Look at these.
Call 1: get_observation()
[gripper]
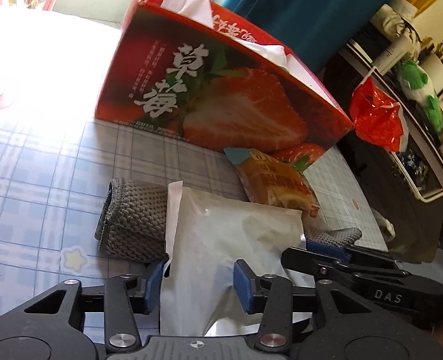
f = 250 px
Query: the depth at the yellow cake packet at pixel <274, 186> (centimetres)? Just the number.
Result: 26.1
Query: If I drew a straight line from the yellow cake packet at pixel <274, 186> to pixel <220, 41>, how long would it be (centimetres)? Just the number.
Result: 15.1
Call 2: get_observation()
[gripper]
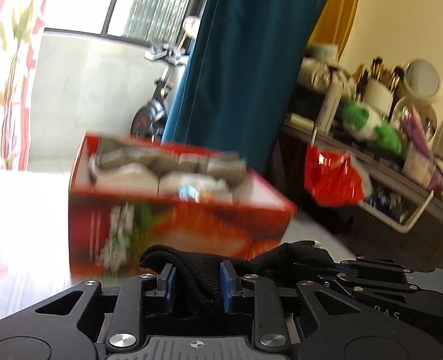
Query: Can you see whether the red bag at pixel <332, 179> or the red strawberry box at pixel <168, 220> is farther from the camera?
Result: red bag
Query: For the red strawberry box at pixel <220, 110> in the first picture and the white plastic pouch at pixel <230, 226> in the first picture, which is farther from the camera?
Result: red strawberry box
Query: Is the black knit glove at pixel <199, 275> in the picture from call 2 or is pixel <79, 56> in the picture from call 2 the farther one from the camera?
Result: pixel <79, 56> in the picture from call 2
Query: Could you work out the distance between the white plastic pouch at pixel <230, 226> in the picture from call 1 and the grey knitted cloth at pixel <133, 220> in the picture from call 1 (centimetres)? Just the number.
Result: 6.5
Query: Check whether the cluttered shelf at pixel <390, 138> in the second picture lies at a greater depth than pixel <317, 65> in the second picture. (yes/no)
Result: no
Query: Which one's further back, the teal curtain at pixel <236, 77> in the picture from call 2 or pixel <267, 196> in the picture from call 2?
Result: teal curtain at pixel <236, 77> in the picture from call 2
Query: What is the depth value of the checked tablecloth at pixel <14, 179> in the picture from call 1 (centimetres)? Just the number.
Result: 14.9
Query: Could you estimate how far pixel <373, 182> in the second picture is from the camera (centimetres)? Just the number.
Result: 58.9
